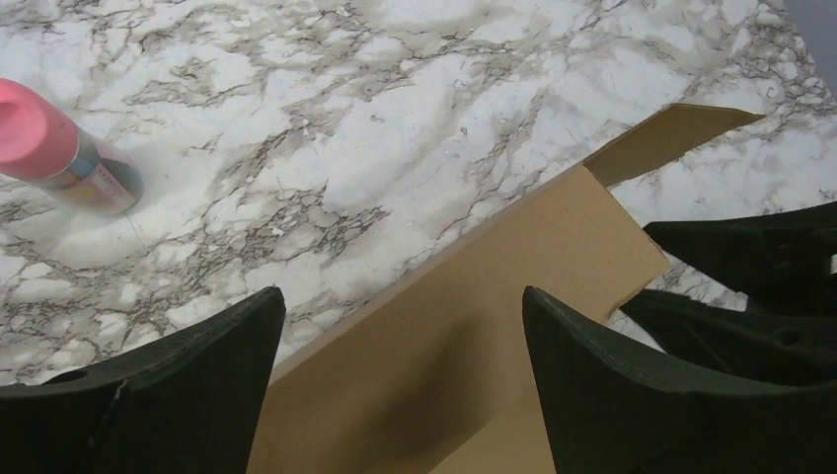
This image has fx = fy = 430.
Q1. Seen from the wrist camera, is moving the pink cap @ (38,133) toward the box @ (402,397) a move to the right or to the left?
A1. Right

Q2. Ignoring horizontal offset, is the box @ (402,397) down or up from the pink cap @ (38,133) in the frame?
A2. Down

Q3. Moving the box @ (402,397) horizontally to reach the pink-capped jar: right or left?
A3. Left

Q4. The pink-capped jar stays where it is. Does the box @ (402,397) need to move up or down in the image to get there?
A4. Up

